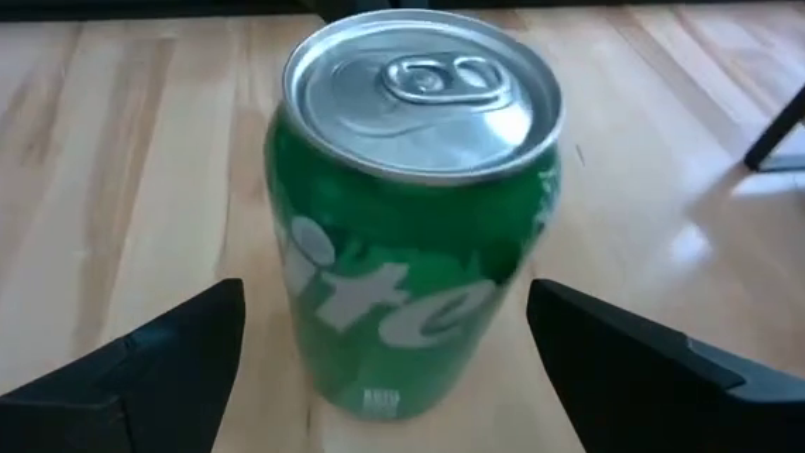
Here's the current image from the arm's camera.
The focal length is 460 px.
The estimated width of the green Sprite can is 6cm.
